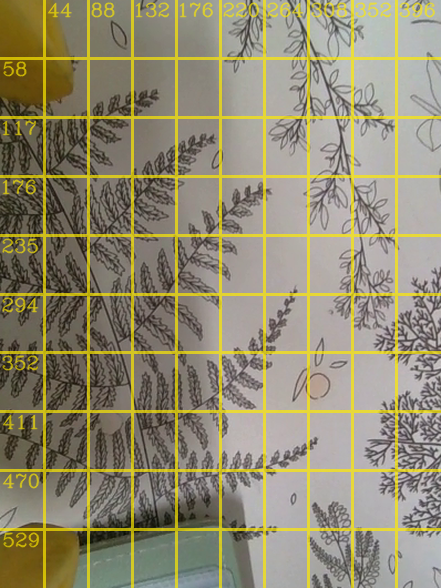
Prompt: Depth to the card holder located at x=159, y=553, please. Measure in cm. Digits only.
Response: 11

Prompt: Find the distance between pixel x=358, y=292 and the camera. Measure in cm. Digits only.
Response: 12

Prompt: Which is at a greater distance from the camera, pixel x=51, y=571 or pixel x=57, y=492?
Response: pixel x=57, y=492

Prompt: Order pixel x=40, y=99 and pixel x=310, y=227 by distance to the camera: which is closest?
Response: pixel x=40, y=99

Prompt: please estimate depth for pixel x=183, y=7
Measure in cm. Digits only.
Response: 11

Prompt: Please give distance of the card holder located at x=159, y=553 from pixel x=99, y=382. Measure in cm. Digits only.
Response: 5

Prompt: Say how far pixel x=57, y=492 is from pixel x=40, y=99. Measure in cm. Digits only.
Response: 10

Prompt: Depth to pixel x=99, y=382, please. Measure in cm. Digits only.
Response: 11

